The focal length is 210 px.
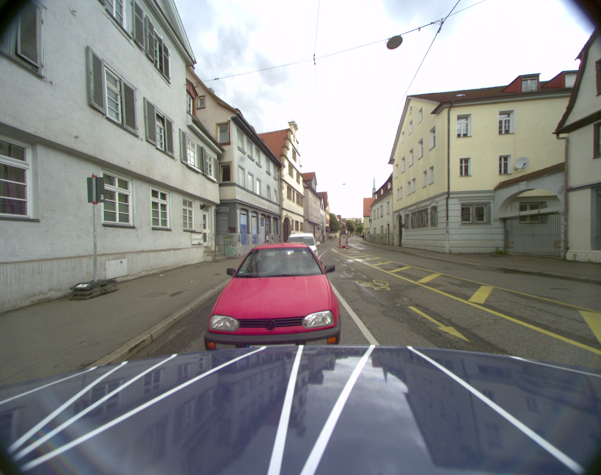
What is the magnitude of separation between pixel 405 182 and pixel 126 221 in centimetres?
1861

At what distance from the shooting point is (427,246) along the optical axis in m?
16.7

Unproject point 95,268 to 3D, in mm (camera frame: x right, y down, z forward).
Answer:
(-5760, 798, 5897)

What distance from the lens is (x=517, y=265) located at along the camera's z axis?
8.99 meters

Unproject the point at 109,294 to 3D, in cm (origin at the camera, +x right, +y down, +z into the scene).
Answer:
(-528, 150, 580)

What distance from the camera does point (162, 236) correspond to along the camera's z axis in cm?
885

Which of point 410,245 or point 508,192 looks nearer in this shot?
point 508,192

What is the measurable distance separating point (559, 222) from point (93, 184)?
1768 centimetres

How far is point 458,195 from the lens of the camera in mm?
16335

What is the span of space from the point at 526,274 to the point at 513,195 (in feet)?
22.0

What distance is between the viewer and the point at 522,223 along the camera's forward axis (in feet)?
37.5

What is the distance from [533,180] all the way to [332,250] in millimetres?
12387

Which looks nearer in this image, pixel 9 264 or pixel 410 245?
pixel 9 264

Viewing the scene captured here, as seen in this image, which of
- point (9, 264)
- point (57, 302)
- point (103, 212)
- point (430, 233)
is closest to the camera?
point (9, 264)

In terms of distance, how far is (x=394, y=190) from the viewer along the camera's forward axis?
66.1 ft

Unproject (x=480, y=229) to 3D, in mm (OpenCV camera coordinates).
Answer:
(13911, -809, 16460)

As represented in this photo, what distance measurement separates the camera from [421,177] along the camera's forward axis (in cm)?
1645

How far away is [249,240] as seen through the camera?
53.2ft

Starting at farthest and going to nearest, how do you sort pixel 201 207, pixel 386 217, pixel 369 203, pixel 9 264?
pixel 369 203
pixel 386 217
pixel 201 207
pixel 9 264

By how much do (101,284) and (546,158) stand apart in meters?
19.1

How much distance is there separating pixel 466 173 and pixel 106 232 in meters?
26.3

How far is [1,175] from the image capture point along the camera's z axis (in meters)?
4.42

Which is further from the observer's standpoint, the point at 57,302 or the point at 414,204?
the point at 414,204
